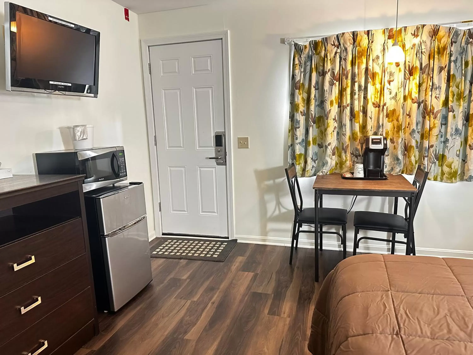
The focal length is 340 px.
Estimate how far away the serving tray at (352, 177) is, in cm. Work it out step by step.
Edge pixels: (341, 175), (387, 176)
Physical size ≈ 39.4 cm
Apparent size = √((387 − 341)² + (176 − 175)²) = 46 px
Distance from the camera = focal length × physical size ÷ apparent size = 340 × 39.4 ÷ 46 = 291.2 cm
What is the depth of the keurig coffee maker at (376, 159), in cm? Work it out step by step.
Edge pixels: (375, 135), (374, 178)
Physical size ≈ 36.9 cm
Apparent size = √((375 − 374)² + (178 − 135)²) = 43 px
Distance from the camera = focal length × physical size ÷ apparent size = 340 × 36.9 ÷ 43 = 291.8 cm
